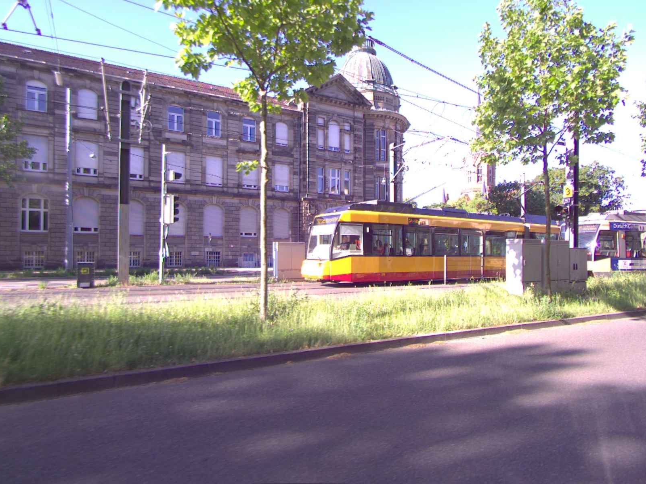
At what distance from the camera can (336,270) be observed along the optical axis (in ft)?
51.3

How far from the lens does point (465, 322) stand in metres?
7.29

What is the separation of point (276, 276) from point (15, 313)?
12.4 m

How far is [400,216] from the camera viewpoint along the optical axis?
17.1m

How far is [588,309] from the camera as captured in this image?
9.17 m

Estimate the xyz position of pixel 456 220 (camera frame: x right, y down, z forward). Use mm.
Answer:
(6219, -948, 18946)

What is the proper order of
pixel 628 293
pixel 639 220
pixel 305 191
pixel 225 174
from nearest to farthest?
pixel 628 293 < pixel 639 220 < pixel 225 174 < pixel 305 191

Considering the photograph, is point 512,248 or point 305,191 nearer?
point 512,248

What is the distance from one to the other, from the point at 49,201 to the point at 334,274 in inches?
1041

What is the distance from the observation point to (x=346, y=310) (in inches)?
269

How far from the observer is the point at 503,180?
6838 centimetres

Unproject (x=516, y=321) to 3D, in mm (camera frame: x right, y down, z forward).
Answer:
(3658, 1457, 7741)

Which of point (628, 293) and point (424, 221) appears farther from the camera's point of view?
point (424, 221)

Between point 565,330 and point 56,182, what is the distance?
34578 mm

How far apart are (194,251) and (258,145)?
101 feet

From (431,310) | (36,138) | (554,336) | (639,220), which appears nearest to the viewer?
(554,336)

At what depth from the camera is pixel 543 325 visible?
7.91m

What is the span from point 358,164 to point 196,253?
19682 mm

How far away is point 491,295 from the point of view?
9875mm

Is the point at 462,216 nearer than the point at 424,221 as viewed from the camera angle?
No

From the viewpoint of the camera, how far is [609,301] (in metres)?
9.96

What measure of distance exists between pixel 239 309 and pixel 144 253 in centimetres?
2956

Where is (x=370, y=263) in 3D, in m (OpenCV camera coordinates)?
(1.89, 0.85, 16.15)
